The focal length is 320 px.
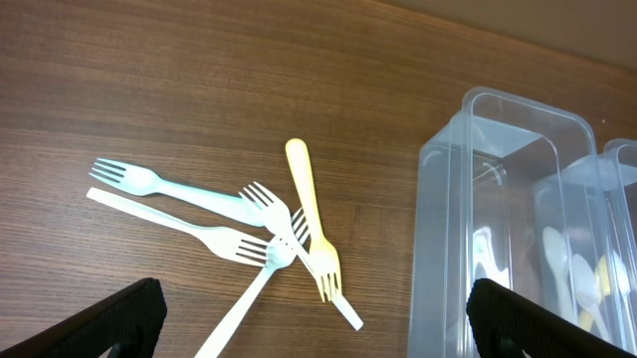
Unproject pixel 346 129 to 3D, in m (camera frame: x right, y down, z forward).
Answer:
(0.031, -0.055, 0.355)

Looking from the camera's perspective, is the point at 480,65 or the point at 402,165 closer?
the point at 402,165

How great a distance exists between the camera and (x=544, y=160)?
0.34m

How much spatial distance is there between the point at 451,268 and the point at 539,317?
0.20 meters

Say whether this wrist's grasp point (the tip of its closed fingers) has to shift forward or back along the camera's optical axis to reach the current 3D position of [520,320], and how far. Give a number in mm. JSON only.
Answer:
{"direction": "back", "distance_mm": 23}

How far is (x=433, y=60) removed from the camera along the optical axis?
16.27 inches

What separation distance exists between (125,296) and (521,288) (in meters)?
0.38

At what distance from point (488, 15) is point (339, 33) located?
0.694 feet

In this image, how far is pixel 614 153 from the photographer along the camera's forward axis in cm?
29.5

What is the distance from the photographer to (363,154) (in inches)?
13.76

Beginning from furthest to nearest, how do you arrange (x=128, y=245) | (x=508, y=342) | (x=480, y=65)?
(x=480, y=65) → (x=128, y=245) → (x=508, y=342)

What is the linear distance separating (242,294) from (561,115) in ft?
1.08

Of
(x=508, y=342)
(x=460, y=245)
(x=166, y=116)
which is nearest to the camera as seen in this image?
(x=508, y=342)

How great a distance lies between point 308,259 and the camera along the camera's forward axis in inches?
11.75

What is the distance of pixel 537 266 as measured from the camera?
1.156ft

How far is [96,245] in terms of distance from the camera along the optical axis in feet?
0.89

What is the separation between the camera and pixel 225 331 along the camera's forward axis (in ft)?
0.88

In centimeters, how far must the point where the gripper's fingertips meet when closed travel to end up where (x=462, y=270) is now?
17.8

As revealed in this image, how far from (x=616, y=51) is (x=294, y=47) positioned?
474 millimetres

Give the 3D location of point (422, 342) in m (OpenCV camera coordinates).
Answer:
(0.091, 0.143, 0.282)

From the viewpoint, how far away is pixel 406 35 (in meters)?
0.42

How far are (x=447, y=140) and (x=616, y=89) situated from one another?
377mm

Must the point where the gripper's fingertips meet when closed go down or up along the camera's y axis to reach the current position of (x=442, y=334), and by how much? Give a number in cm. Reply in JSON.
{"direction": "down", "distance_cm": 8.6}

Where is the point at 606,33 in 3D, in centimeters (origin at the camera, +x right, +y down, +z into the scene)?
(39.5, -20.1, 44.0)

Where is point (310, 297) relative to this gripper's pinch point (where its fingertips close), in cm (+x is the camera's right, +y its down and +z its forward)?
(-0.7, 7.4, 19.8)

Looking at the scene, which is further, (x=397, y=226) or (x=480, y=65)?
(x=480, y=65)

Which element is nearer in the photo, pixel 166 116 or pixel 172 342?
pixel 172 342
